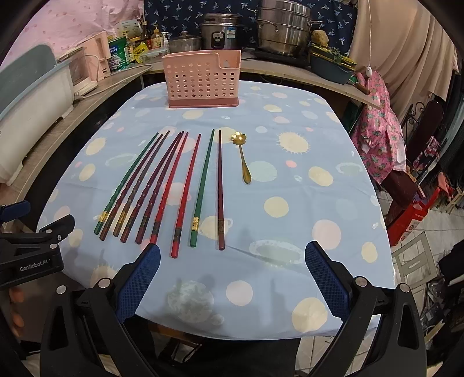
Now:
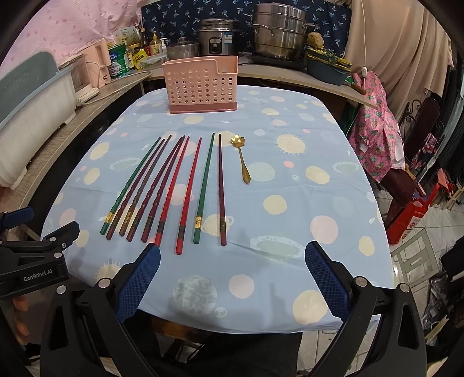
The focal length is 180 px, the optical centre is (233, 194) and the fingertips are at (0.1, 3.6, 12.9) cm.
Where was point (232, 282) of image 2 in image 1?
[229, 288]
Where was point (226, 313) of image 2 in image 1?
[223, 321]
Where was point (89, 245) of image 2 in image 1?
[83, 245]
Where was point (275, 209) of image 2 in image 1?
[277, 212]
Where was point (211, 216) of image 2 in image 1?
[209, 217]
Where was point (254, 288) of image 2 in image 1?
[253, 295]
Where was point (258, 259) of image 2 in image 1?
[257, 265]
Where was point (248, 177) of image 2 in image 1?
[248, 177]
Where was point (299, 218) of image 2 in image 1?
[301, 221]
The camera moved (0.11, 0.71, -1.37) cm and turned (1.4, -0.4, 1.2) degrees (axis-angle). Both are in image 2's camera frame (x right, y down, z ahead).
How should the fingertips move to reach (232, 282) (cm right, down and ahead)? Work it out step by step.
Same point in image 1: (229, 288)
Lens distortion: too large to triangulate
Estimated depth ≈ 19.5 cm
Right of the camera ≈ -0.1 cm
Down from the camera ≈ 10.3 cm
From the fingertips = (right, down, depth) - fingertips = (-0.1, 10.3, 19.5) - (0.1, 3.6, 12.9) = (-0.2, 6.7, 6.6) cm
If I closed now, would that point be between the fingertips? no
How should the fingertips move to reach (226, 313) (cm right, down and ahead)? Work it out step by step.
Same point in image 1: (223, 321)
Lens distortion: too large to triangulate
Estimated depth ≈ 17.2 cm
Right of the camera ≈ -0.8 cm
Down from the camera ≈ 13.5 cm
From the fingertips = (right, down, depth) - fingertips = (-0.8, 13.5, 17.2) - (0.1, 3.6, 12.9) = (-0.9, 9.9, 4.3) cm
If I closed now, would that point be between the fingertips? no
